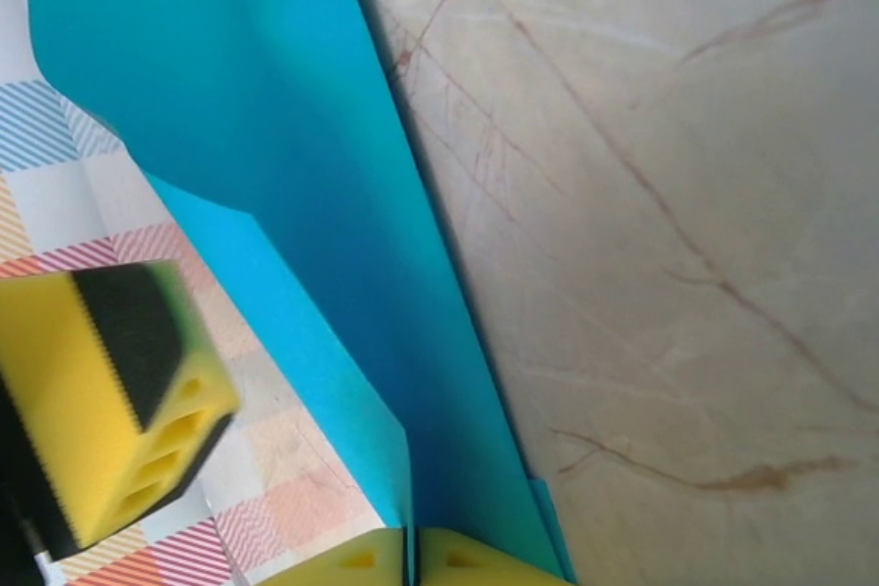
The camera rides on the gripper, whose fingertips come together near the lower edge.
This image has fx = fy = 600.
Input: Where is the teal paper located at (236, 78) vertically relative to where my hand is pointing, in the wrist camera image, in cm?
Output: 6.8 cm up
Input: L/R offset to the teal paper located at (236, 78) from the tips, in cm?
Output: 2.6 cm left
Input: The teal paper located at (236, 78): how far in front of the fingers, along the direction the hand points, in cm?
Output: 2.7 cm
